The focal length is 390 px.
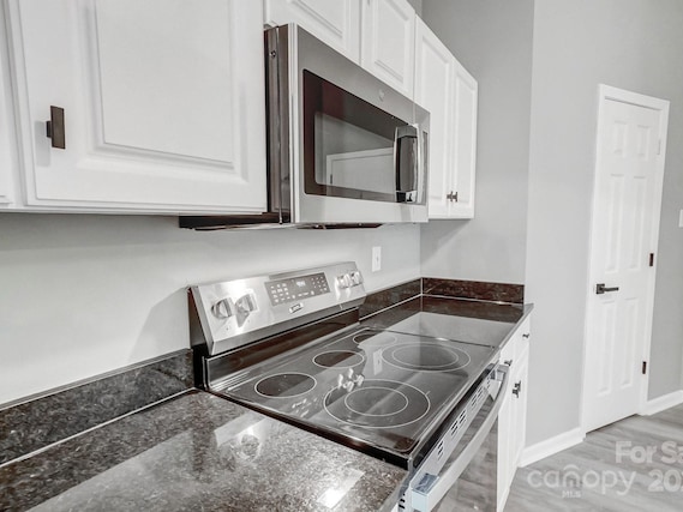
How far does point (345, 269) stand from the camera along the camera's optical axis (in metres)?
1.52

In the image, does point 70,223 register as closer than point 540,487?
Yes

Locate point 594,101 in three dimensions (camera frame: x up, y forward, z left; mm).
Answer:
(878, 2160, -1438)

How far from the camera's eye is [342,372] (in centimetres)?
114

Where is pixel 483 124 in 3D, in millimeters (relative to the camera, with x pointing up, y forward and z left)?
(713, 2079, -767)

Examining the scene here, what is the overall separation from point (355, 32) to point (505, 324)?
4.21ft

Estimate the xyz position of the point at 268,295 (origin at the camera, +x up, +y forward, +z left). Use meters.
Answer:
(-0.12, 1.17, 0.22)

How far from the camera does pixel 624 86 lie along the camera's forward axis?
7.41 feet

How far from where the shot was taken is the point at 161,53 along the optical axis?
0.63 meters

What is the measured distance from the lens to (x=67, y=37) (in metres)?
0.52

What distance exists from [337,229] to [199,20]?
97 centimetres

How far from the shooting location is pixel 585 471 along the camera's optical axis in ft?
6.65

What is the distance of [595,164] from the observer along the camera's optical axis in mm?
2177

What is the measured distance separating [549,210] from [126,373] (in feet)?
6.76

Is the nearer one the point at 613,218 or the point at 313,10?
the point at 313,10

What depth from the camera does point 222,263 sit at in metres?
1.12

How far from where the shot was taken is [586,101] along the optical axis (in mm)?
2133

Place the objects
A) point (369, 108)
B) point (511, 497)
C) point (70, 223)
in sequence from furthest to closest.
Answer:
1. point (511, 497)
2. point (369, 108)
3. point (70, 223)

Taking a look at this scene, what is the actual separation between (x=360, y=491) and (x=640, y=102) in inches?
110

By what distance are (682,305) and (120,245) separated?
11.5 feet

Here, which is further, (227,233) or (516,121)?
(516,121)

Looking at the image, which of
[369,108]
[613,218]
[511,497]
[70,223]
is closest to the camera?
[70,223]

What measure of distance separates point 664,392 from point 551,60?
245 cm
